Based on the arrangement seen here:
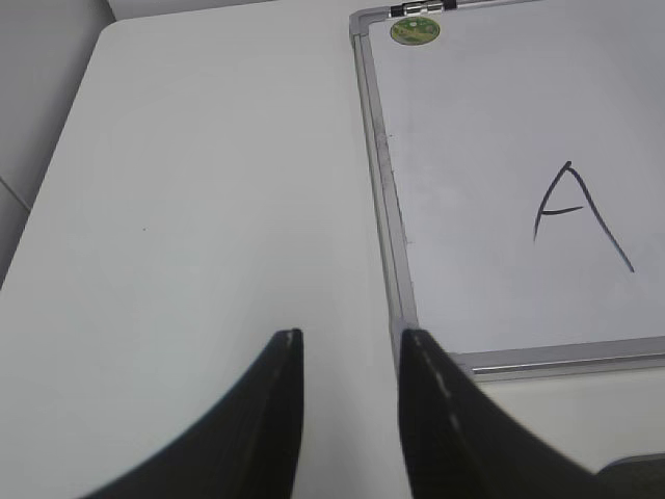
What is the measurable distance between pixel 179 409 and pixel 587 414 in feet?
0.855

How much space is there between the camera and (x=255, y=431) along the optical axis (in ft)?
0.254

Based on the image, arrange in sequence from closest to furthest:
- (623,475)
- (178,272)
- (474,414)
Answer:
1. (474,414)
2. (623,475)
3. (178,272)

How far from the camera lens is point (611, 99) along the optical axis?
18.62 inches

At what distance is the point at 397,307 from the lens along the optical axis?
1.214ft

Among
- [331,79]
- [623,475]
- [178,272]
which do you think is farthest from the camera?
[331,79]

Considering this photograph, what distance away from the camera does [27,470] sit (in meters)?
0.331

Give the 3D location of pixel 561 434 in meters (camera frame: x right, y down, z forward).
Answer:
(0.138, 0.121, 0.310)

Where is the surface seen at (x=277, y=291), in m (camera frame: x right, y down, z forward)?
(-0.042, 0.046, 0.393)

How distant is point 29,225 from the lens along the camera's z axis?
0.467 m

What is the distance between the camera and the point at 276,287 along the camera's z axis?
39.6 cm

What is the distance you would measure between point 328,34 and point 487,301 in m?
0.381

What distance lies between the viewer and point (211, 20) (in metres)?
0.648

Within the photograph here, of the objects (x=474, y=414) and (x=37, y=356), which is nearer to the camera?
(x=474, y=414)

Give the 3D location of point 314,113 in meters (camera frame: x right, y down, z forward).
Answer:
(-0.018, -0.119, 0.515)

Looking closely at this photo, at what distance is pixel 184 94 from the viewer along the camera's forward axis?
1.841ft

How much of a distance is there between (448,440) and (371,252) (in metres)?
0.330

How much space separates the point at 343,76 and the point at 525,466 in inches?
20.38

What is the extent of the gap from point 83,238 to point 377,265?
25.8cm

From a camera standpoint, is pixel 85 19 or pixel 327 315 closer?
pixel 327 315

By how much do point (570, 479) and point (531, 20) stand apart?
591 mm

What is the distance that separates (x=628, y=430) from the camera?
307 millimetres

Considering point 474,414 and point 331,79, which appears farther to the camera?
point 331,79
